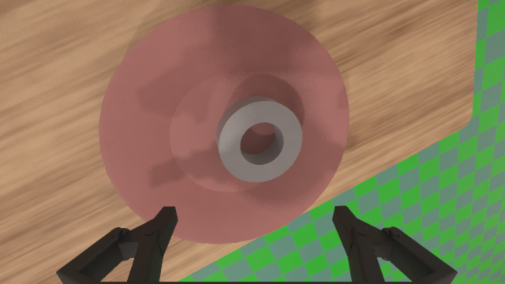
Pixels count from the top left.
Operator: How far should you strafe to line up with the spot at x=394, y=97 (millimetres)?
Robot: Roughly 125 millimetres to the right for the spot at x=394, y=97.
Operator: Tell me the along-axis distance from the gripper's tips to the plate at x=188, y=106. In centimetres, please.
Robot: Roughly 5.6 centimetres.
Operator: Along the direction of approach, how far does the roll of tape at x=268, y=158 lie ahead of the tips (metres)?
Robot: 0.053 metres in the pointing direction.
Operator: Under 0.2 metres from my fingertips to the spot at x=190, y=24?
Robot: yes
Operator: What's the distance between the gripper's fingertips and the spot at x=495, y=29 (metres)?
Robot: approx 0.272 metres
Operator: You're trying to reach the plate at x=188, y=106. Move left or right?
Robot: Looks like left.
